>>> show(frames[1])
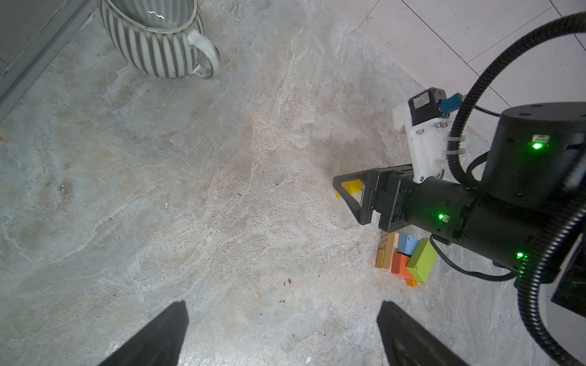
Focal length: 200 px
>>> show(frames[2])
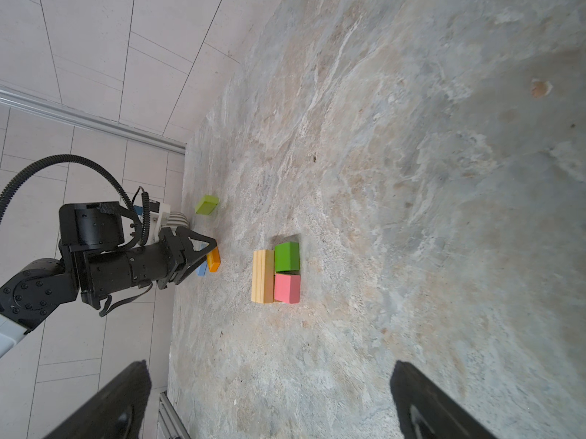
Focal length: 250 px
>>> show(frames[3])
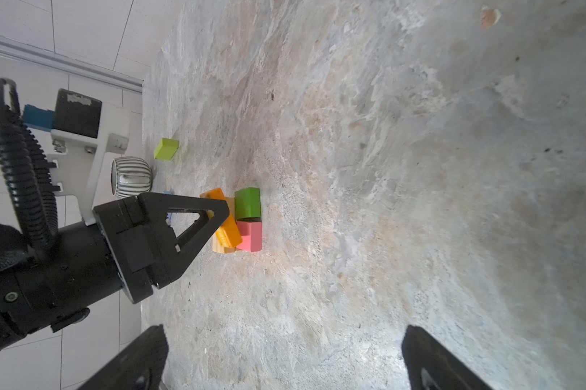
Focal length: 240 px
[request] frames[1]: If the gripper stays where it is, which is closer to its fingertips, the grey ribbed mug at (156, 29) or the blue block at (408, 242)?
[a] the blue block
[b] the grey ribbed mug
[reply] b
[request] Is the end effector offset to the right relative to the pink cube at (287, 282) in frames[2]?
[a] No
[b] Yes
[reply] a
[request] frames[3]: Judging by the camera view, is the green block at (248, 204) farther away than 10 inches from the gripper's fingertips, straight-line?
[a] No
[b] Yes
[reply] a
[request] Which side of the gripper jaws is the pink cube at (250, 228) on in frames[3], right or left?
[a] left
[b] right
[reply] a
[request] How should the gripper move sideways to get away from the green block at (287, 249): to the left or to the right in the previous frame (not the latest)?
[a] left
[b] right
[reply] a
